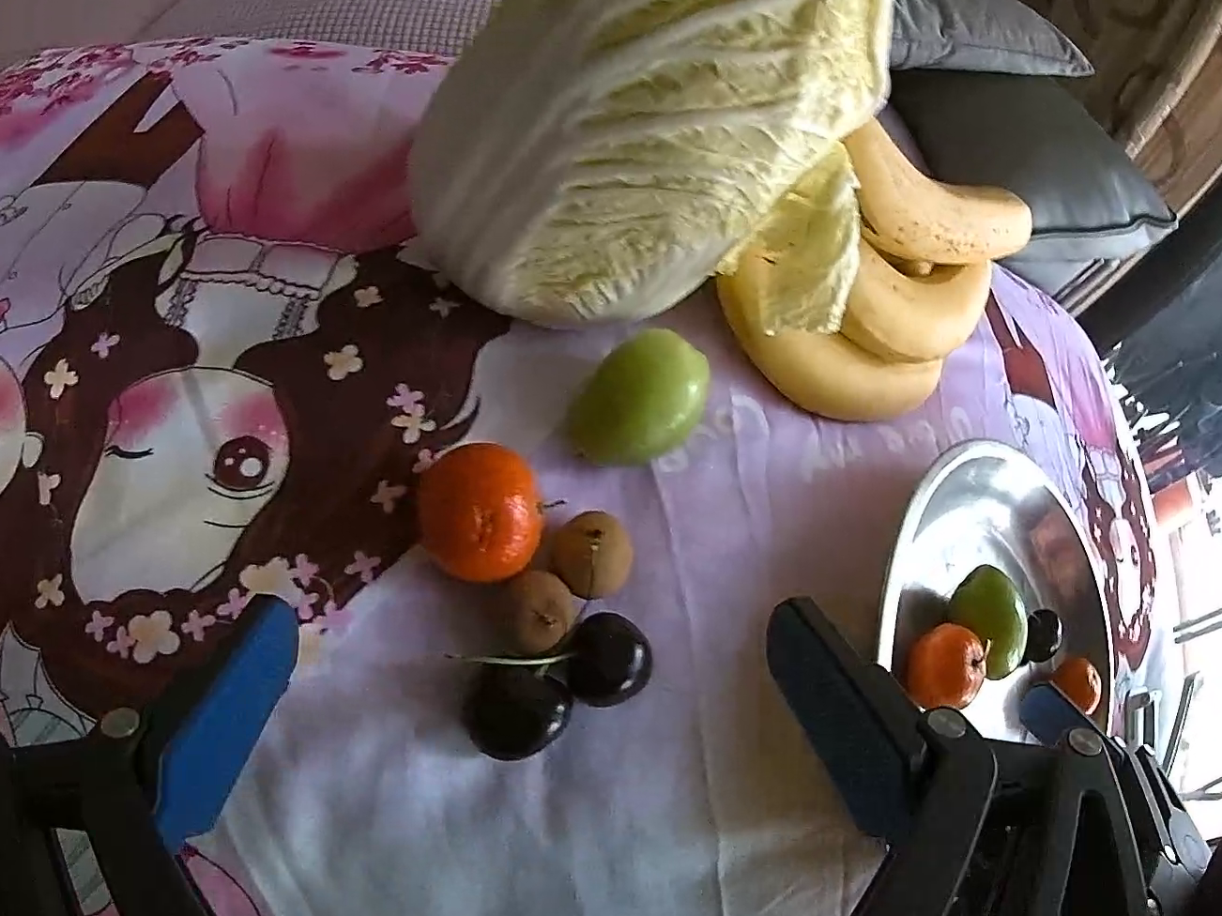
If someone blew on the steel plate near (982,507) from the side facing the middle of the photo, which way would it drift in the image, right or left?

Right

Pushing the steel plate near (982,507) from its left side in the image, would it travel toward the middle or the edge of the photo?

The edge

